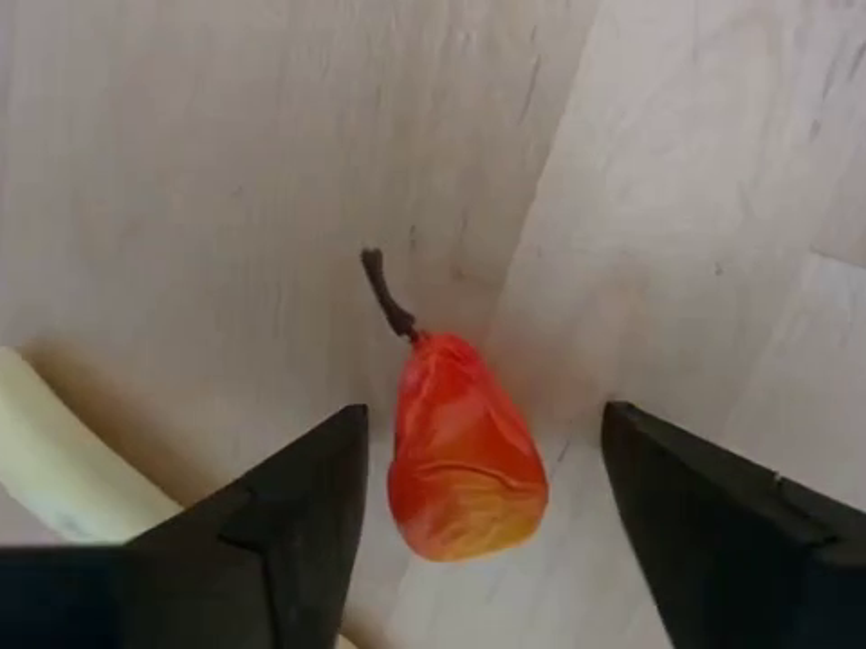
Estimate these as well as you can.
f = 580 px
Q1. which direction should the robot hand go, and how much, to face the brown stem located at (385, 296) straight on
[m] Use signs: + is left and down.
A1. (+0.018, -0.025)

